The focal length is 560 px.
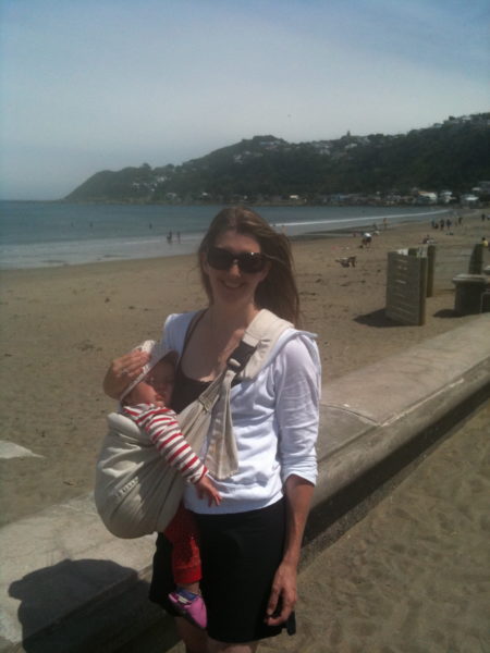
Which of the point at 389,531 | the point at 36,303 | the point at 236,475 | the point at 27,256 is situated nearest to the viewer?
the point at 236,475

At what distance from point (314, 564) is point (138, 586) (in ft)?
4.03

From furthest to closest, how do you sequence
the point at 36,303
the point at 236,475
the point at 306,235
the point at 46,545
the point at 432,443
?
the point at 306,235 > the point at 36,303 > the point at 432,443 > the point at 46,545 > the point at 236,475

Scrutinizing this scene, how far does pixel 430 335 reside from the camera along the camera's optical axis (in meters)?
8.41

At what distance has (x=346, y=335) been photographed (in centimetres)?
880

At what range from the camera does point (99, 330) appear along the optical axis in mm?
10273

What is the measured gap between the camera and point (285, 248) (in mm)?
1929

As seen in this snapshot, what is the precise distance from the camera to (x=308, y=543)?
9.34ft

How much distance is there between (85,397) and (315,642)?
461 cm

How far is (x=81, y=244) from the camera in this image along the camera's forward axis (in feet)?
135

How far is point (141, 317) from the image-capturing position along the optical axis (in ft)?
37.6

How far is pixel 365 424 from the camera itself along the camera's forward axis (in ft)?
10.6

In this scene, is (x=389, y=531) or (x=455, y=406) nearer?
(x=389, y=531)

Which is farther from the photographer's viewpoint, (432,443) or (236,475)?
(432,443)

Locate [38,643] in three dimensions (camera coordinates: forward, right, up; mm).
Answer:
(1659, -610, -938)

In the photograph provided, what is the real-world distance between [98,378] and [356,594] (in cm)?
514

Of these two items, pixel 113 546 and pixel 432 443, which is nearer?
pixel 113 546

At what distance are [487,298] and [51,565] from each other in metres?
8.82

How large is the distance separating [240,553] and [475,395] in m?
3.18

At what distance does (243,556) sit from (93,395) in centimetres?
519

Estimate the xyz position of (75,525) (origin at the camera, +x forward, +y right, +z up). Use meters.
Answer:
(2.29, -0.69, -0.81)

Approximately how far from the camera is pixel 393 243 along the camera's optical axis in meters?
32.9

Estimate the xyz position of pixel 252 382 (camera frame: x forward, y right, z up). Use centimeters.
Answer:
(167, 2, -17)
